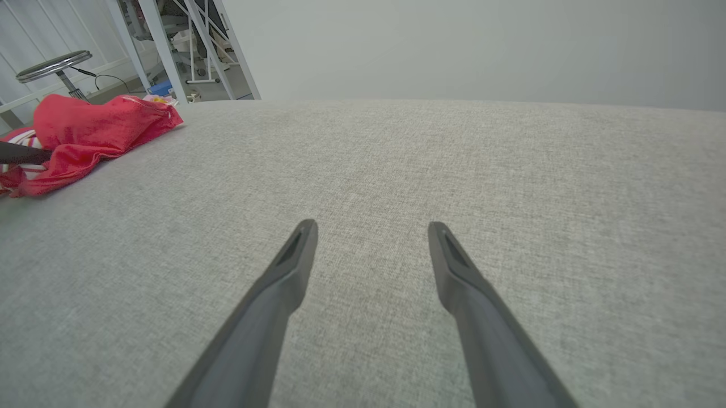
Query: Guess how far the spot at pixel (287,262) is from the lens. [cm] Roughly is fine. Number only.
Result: 9
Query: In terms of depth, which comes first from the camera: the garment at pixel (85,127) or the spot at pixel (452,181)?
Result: spot at pixel (452,181)
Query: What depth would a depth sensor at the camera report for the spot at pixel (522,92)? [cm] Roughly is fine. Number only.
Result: 45
